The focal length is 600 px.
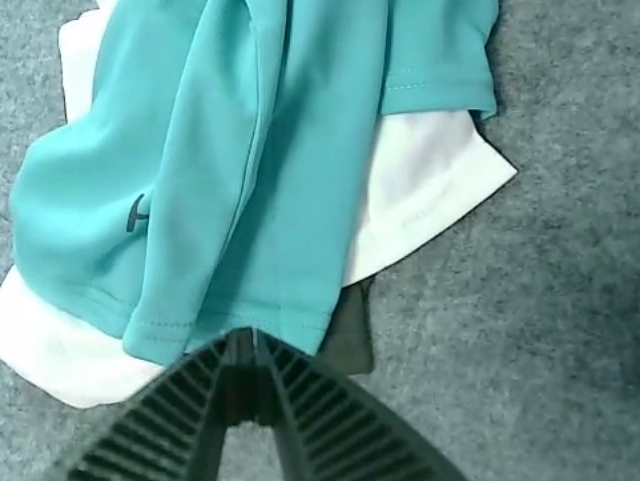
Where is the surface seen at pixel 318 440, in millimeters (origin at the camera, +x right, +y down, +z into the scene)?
(0, 32, 95)

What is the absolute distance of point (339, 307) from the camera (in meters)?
0.254

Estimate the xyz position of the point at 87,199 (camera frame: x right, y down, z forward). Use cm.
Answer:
(-9.4, -1.7, 24.0)

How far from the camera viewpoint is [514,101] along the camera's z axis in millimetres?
261

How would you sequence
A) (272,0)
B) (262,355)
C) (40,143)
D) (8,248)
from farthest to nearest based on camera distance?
1. (8,248)
2. (40,143)
3. (272,0)
4. (262,355)

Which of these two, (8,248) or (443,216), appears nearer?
(443,216)

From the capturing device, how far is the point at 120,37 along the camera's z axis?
0.744 feet

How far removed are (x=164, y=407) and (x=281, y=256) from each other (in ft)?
0.467

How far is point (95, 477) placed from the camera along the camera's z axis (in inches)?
3.37

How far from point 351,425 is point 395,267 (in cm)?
16.5

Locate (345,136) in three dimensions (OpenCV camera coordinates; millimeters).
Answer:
(10, -40, 234)

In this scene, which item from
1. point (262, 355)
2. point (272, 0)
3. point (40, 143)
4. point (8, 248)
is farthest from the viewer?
point (8, 248)

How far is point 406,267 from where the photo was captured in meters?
0.259

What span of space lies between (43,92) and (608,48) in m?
0.275

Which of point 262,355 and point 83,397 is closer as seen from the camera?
point 262,355

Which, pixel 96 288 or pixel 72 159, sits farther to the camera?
pixel 96 288

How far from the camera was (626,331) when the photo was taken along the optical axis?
23.7 centimetres

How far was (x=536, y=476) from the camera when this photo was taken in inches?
9.15

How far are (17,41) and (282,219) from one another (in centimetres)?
20.3

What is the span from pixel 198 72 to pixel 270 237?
0.070 meters

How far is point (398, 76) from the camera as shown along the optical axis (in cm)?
23.6

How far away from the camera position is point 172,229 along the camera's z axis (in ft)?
0.708

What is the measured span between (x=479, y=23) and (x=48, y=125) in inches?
8.67
